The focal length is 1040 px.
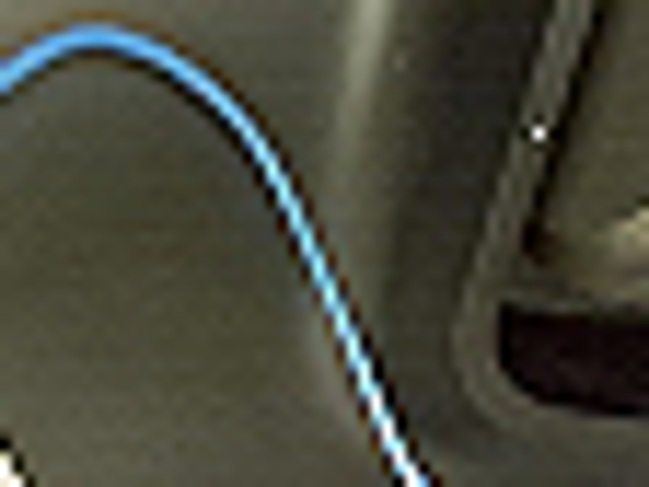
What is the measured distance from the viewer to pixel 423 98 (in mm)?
259

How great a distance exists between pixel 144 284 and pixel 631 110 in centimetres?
12.2

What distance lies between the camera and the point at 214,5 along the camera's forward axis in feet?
0.802

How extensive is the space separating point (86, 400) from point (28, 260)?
38mm

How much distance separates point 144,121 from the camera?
245mm

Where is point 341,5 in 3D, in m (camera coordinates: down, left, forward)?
(-0.058, -0.004, 0.255)

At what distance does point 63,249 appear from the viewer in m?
0.246

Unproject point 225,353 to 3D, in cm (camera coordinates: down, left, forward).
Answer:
(2.8, 2.5, 26.9)

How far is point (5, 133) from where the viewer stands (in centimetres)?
23.4

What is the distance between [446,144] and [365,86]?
0.025 m

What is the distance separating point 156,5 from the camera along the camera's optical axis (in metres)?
0.240

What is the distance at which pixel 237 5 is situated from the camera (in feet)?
0.809

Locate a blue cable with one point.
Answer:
(168, 63)

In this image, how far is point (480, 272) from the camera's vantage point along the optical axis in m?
0.255
